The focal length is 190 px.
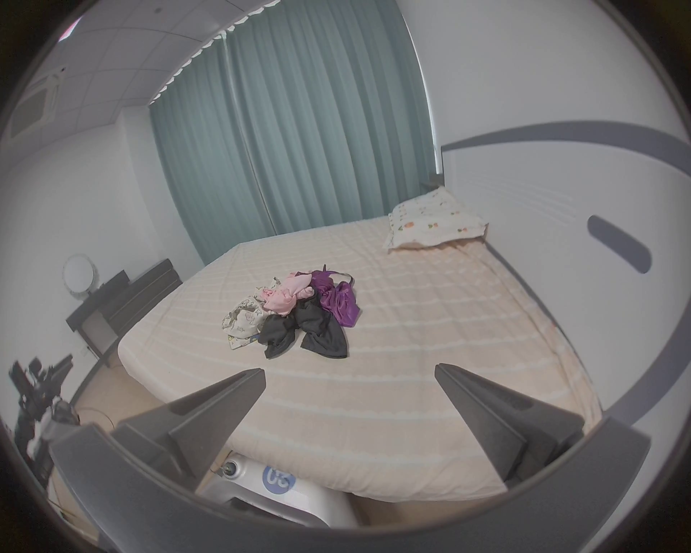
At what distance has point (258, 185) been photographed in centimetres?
175.1

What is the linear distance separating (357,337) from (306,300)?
185 millimetres

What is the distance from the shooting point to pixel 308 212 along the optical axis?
1.837 meters

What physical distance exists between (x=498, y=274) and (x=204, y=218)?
3041 millimetres

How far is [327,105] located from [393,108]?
556mm

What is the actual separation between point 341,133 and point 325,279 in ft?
4.715

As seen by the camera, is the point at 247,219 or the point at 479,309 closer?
the point at 479,309

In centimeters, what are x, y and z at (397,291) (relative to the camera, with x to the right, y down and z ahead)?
(16.9, 4.5, 58.5)

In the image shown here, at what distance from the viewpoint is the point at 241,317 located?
0.518 m

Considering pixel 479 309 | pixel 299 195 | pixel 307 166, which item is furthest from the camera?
pixel 299 195

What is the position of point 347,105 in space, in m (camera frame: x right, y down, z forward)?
(0.020, -1.438, 1.218)

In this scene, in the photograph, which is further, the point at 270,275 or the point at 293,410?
the point at 270,275

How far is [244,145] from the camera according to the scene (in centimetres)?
153.2

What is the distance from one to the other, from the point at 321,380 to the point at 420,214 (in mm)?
873

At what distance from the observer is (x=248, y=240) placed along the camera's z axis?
2178 mm

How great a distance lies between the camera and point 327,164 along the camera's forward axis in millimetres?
1539

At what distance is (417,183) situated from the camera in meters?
1.528

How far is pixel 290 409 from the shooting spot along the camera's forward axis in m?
0.333

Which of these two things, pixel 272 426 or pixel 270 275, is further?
pixel 270 275

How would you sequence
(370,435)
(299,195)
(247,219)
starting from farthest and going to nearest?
(247,219), (299,195), (370,435)

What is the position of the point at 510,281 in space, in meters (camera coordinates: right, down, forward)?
(0.516, 0.013, 0.461)

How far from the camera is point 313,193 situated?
1713mm

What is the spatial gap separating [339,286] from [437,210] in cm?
64.4
